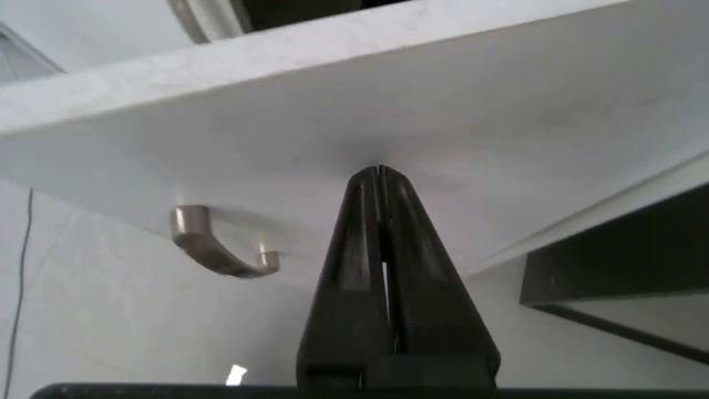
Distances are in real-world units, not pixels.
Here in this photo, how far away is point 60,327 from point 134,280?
0.232 meters

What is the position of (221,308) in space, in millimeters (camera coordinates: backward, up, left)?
(-922, -286, 333)

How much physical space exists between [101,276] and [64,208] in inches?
8.83

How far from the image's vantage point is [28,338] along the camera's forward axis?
37.61 inches

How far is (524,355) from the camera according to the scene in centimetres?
82.3

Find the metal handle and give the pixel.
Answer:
(211,254)

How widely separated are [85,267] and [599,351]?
51.71 inches

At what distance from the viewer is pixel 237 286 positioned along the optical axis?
3.043 ft

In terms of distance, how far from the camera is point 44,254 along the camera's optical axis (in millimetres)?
1000

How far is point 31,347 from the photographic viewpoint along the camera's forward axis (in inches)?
37.38

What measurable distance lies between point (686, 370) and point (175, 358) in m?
1.197

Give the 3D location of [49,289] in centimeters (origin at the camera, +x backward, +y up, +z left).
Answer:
(-97.8, -25.4, 82.3)

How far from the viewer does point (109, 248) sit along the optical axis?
38.57 inches

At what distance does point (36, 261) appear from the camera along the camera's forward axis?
0.999 m

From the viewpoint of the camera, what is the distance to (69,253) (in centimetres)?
99.2
